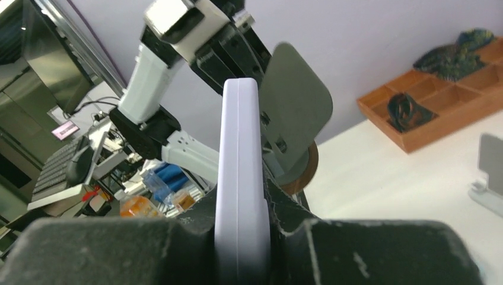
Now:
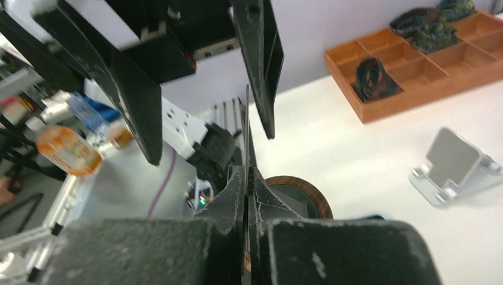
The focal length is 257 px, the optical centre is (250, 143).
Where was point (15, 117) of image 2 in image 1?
[98, 207]
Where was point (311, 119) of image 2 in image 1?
[355, 158]
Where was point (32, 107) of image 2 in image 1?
[109, 198]
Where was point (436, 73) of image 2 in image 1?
[470, 96]
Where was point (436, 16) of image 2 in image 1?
[456, 50]
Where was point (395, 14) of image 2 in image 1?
[417, 57]
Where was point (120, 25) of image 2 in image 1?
[184, 107]
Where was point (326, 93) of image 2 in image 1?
[365, 134]
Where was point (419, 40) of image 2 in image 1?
[444, 70]
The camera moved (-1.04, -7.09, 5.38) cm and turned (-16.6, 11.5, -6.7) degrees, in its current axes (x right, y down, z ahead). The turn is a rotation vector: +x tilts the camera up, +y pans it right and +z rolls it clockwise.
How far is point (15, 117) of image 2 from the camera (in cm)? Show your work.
In image 1: (98, 207)
Lens distortion: small
Without the rotation = (98, 207) rotated by (16.6, -11.5, 6.7) degrees = (19, 111)
Disparity in y = 111 - 117 = -6 px, too small to triangulate
Depth ~ 241.1 cm
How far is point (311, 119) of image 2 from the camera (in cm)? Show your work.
In image 1: (355, 158)
Lens distortion: small
Without the rotation = (355, 158) rotated by (16.6, -11.5, 6.7) degrees = (302, 93)
Disparity in y = 93 - 119 = -26 px
Pixels from centre = 93 - 143 = -50 px
Depth = (focal length * move down - pixels from centre * move ahead) / disparity = (257 * (-7.09) - (-50) * 5.38) / (-26) = (-1822.13 - (-269)) / (-26) = -1553.13 / (-26) = 59.7 cm
